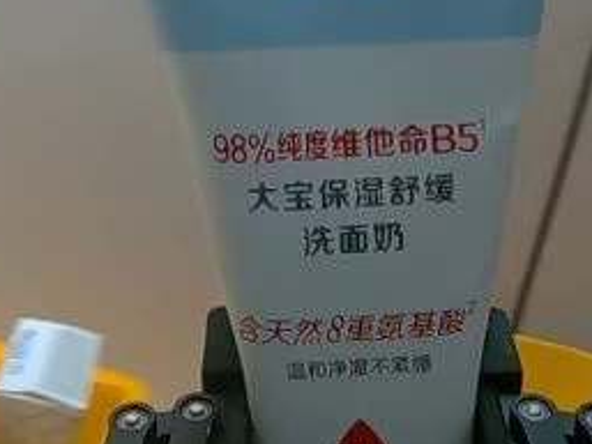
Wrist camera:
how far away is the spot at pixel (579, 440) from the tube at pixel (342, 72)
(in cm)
About 7.4 cm
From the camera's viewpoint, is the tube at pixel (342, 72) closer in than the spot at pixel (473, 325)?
Yes
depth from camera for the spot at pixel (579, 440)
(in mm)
About 149 mm
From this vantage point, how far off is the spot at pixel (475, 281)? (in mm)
About 143 mm
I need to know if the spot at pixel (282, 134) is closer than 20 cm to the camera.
Yes
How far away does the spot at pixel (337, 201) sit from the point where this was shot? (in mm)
About 136 mm
